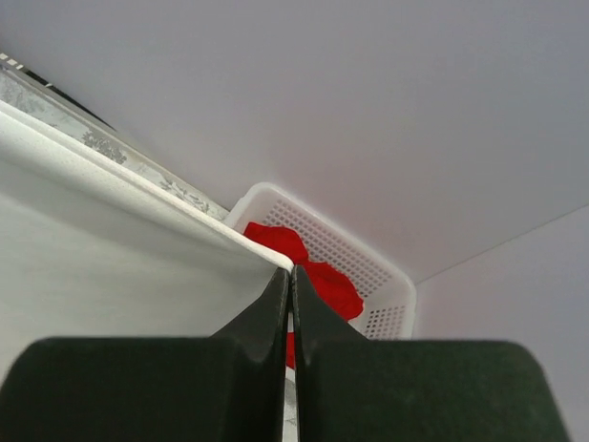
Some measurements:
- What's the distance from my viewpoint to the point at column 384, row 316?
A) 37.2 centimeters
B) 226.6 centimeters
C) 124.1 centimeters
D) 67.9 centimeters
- D)
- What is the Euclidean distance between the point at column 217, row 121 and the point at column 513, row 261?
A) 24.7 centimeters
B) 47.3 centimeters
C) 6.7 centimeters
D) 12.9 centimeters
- B)
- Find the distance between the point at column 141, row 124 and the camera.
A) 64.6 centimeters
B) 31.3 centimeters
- A)
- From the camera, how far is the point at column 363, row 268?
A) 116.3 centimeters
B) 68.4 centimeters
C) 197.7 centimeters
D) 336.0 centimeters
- B)
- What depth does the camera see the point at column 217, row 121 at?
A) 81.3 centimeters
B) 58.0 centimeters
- B)
